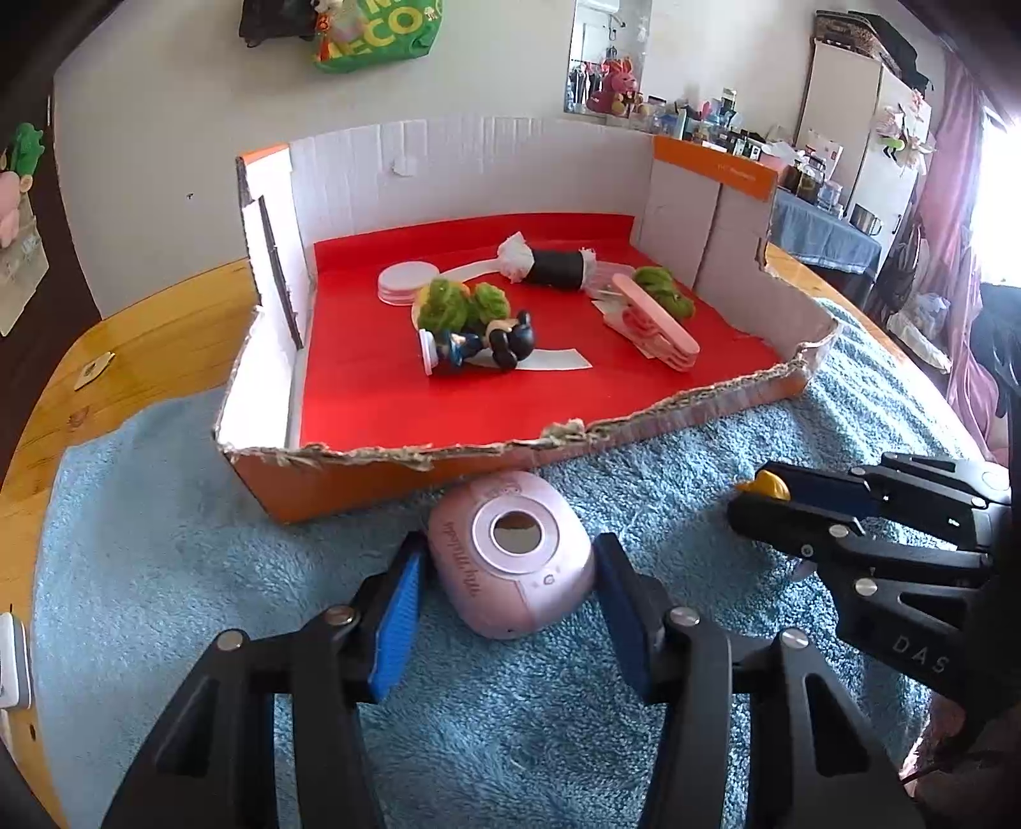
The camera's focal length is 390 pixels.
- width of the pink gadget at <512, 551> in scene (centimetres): 4.2
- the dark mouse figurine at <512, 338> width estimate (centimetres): 2.0
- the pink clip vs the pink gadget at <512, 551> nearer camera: pink gadget
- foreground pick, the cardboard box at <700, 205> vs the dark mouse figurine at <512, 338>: dark mouse figurine
